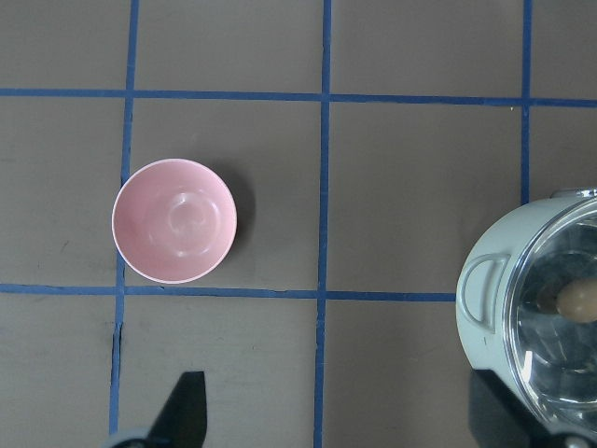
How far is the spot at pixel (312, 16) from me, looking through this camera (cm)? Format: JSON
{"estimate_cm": 53.3}
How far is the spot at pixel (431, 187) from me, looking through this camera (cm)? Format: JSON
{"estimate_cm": 51.9}
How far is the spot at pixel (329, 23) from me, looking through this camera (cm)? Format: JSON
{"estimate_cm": 53.2}
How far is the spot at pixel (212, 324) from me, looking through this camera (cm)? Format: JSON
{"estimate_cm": 51.3}
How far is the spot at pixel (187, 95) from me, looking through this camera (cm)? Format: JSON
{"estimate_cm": 52.9}
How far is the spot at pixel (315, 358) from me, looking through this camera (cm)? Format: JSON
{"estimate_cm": 50.8}
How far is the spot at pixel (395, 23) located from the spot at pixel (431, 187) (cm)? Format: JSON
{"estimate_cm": 20.6}
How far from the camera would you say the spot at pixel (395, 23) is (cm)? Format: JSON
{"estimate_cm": 53.1}
